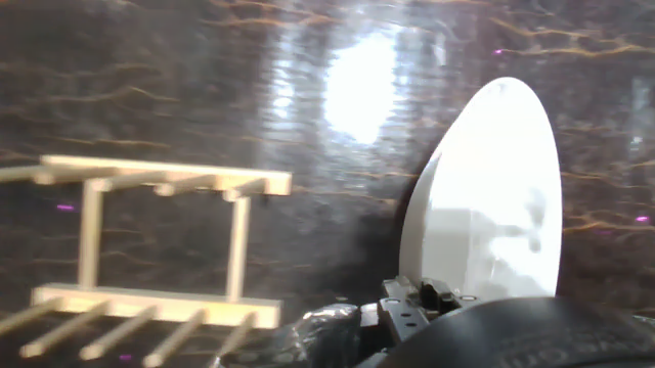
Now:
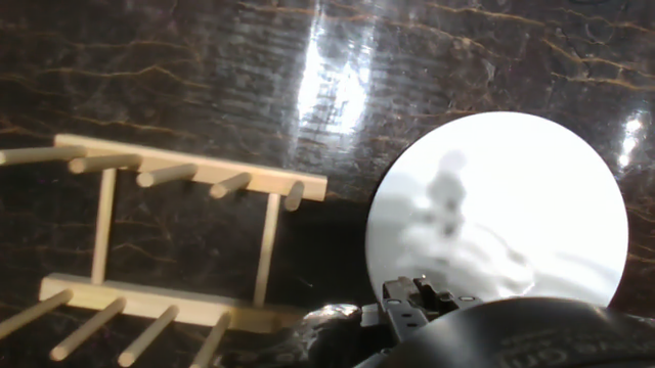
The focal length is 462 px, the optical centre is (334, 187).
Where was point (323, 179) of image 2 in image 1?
[288, 174]
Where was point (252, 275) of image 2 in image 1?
[231, 274]
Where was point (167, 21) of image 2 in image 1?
[140, 46]
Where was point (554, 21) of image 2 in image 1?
[499, 1]
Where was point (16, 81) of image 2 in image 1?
[15, 112]
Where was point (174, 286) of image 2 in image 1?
[160, 290]
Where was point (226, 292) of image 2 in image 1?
[208, 293]
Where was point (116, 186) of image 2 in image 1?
[103, 199]
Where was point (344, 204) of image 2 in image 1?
[311, 197]
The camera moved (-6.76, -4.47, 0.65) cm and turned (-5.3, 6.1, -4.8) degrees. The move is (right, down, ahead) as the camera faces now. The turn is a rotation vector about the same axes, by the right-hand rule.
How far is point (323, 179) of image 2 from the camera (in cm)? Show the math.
Match in image 1: (288, 174)
Lens distortion: small
Corrected for the turn = (288, 174) rotated by (5.3, -6.1, 4.8) degrees = (240, 124)
Parallax in x = 240 - 323 = -83 px
Pixels from centre = 240 - 334 = -94 px
Depth = (focal length * move right - pixels from centre * move ahead) / parallax = (462 * (-6.76) - (-94) * 0.65) / (-83) = (-3123.12 - (-61.1)) / (-83) = -3062.02 / (-83) = 36.9 cm
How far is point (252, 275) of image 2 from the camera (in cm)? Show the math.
Match in image 1: (231, 274)
Lens distortion: small
Corrected for the turn = (231, 274) rotated by (5.3, -6.1, 4.8) degrees = (174, 221)
Parallax in x = 174 - 252 = -78 px
Pixels from centre = 174 - 334 = -160 px
Depth = (focal length * move right - pixels from centre * move ahead) / parallax = (462 * (-6.76) - (-160) * 0.65) / (-78) = (-3123.12 - (-104)) / (-78) = -3019.12 / (-78) = 38.7 cm
